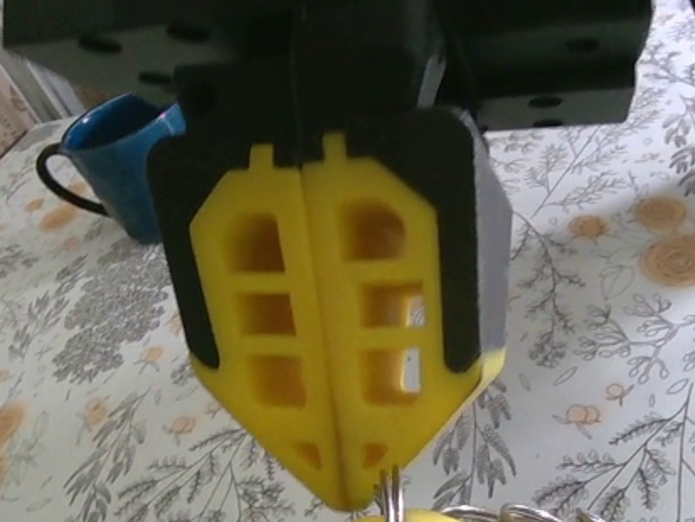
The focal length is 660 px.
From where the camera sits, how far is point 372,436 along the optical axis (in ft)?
0.345

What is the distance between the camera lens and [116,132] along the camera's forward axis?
0.510 metres

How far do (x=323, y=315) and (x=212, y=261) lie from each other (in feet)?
0.065

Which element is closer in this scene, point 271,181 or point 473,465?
point 271,181

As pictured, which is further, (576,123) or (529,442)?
(529,442)

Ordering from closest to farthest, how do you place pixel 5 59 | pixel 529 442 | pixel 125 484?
pixel 529 442 < pixel 125 484 < pixel 5 59

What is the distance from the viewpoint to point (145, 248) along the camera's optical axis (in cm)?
50.0

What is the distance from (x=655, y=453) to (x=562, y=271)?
118 millimetres

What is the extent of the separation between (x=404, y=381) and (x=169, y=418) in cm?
27.6

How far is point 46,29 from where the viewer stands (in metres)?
0.107

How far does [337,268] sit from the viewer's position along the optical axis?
0.098 meters

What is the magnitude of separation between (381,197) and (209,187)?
0.091 feet

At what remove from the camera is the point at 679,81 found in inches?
17.54

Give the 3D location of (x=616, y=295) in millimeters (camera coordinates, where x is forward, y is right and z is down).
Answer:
(318, 134, 17)

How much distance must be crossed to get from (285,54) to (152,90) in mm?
31

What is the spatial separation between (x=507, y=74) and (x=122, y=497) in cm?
28.4

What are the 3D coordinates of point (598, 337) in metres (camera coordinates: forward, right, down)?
(0.302, 0.119, 0.036)

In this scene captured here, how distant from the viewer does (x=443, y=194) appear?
0.092 metres

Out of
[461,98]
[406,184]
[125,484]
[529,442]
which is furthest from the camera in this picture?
[125,484]

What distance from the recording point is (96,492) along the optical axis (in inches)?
12.95

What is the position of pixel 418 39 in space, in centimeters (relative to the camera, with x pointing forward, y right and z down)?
(9.1, 1.0, -3.0)

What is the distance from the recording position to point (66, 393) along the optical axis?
398 mm

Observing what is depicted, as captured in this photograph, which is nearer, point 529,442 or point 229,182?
point 229,182
